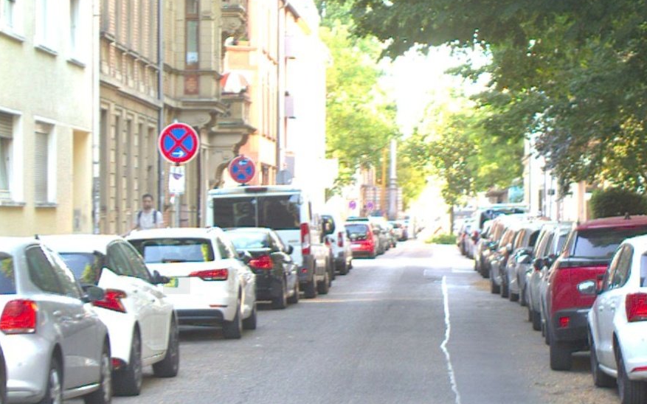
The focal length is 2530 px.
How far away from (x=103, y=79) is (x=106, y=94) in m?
0.33

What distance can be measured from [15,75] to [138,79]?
46.6 feet

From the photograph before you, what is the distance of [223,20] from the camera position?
67.1m

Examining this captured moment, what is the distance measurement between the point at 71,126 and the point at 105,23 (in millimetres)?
4296

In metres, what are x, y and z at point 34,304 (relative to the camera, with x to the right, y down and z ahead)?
(-2.03, 0.71, 17.72)

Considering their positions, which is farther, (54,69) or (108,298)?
(54,69)

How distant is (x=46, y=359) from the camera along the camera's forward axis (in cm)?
1754

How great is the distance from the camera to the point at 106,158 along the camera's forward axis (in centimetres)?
4958

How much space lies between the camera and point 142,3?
2179 inches

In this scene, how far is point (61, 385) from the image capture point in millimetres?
17563

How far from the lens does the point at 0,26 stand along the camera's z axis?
36.8 m

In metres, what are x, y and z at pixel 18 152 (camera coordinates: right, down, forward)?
(-4.67, -0.76, 38.66)

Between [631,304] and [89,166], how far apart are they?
25151 mm

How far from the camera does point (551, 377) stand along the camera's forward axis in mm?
24158

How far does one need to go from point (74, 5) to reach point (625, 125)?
30.3 metres

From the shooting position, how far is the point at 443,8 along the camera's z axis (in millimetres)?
44686

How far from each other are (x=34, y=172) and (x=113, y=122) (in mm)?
8302

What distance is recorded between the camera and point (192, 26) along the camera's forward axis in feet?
216

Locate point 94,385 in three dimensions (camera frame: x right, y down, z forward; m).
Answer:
(-1.69, 1.34, 18.59)
